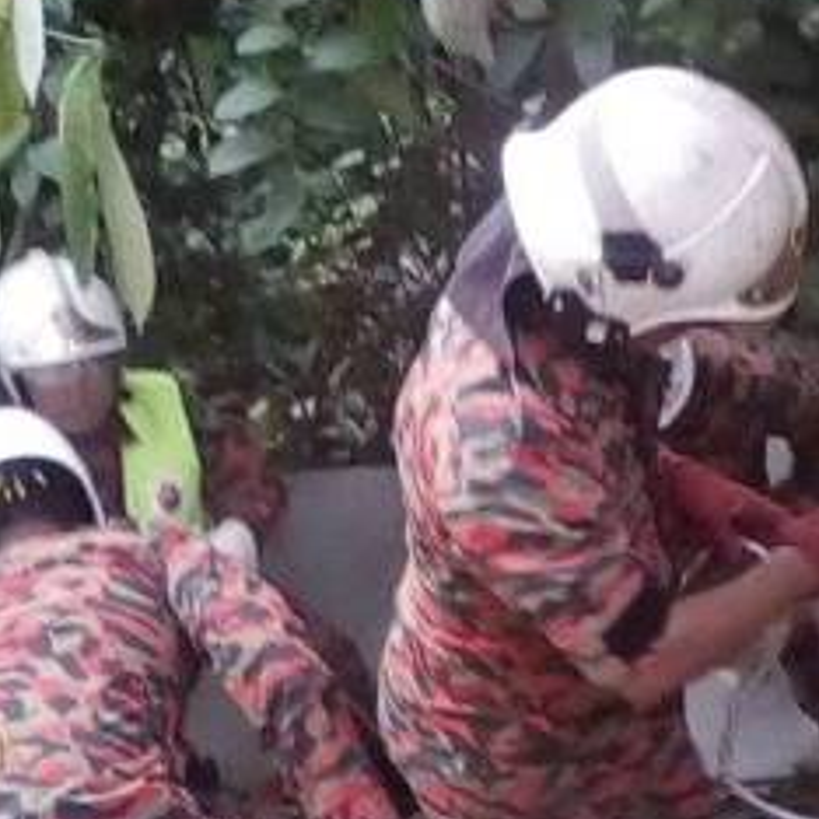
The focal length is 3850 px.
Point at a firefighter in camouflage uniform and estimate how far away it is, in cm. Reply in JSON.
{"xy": [600, 516], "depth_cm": 380.8}
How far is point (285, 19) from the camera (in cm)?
432.1
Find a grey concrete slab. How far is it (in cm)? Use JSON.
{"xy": [757, 712], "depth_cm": 393.8}
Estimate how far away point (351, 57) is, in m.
4.21
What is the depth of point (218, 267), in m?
4.16
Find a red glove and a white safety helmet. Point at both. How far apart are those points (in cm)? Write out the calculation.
Red glove: at (719, 505), depth: about 385.4 cm
White safety helmet: at (659, 204), depth: about 371.4 cm
Difference across the image: about 29.2 cm
Depth difference = 385.4 - 371.4 = 14.0 cm
Straight-line distance = sqrt(difference across the image^2 + depth difference^2) = sqrt(29.2^2 + 14.0^2) = 32.4 cm
